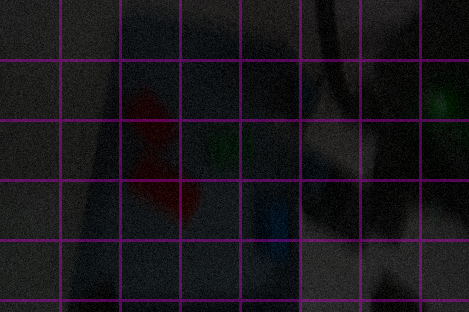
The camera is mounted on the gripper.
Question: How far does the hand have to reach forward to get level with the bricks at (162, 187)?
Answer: 13 centimeters

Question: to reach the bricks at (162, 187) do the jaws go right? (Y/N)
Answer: N

